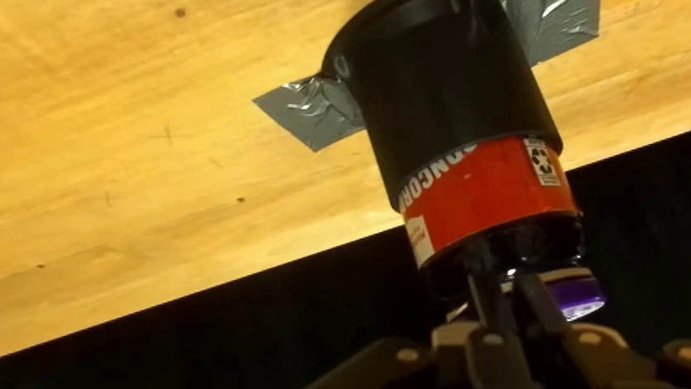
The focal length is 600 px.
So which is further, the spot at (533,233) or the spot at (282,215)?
The spot at (282,215) is the farther one.
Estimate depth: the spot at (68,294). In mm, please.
The camera is 458 millimetres from the spot at (68,294).
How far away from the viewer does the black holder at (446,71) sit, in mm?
243 millimetres or so.
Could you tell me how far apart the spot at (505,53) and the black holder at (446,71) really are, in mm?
About 29 millimetres apart.
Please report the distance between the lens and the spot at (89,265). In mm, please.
It's about 421 millimetres away.
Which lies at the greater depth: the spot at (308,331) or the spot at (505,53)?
The spot at (308,331), I'd say.
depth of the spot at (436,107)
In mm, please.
It's roughly 241 millimetres from the lens.
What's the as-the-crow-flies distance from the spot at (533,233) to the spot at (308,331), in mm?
Somewhere around 502 millimetres.
